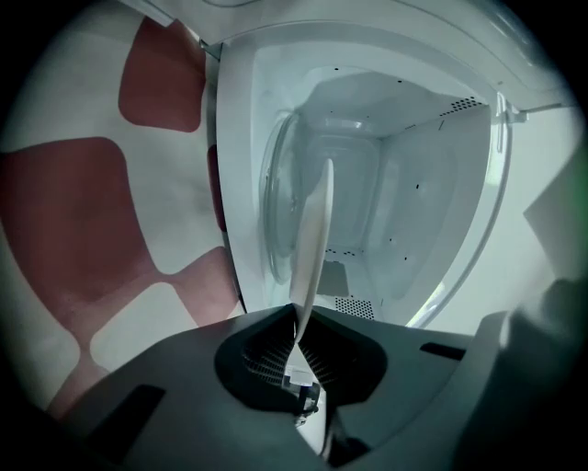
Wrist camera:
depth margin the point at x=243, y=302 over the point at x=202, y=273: 6.2 centimeters.
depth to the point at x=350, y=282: 25.0 centimeters.
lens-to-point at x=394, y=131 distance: 17.5 centimeters.
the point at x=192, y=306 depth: 9.1 centimeters.
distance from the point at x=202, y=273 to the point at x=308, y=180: 26.0 centimeters.
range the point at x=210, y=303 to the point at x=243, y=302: 5.9 centimeters.
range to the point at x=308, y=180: 28.6 centimeters.
